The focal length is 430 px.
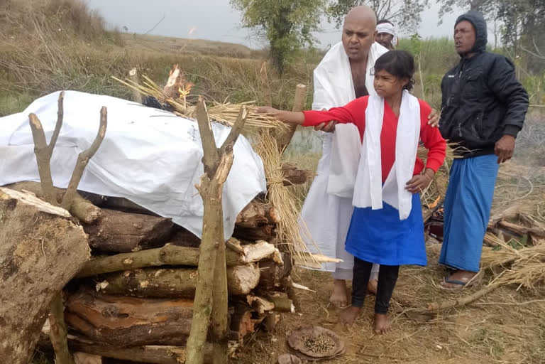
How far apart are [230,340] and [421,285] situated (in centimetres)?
203

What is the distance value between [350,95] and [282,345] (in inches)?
68.9

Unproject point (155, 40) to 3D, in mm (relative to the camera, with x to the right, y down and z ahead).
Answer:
(-3677, -4410, 13484)

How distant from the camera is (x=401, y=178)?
2598mm

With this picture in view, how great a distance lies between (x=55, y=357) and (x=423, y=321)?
243 centimetres

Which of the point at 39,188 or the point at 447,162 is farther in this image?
the point at 447,162

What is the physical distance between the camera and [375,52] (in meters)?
3.05

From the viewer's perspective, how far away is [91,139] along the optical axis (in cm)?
229

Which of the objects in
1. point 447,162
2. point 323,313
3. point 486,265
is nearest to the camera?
point 323,313

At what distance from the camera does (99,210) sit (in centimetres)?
212

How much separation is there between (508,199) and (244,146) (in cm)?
454

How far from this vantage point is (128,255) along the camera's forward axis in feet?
6.92

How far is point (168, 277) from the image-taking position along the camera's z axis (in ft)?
7.01

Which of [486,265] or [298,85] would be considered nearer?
[298,85]

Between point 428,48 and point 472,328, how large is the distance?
14631 mm

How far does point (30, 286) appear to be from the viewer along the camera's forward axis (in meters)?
1.70

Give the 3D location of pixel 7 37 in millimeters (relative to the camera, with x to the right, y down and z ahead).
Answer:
(-6115, -3332, 9938)

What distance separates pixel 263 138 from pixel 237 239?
2.34 feet

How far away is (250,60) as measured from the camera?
571 inches

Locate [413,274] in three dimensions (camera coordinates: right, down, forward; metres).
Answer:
(1.28, 0.84, 3.93)

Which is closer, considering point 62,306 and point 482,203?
point 62,306

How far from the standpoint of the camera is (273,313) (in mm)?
2729

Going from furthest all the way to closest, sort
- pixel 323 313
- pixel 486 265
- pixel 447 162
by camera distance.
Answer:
pixel 447 162, pixel 486 265, pixel 323 313
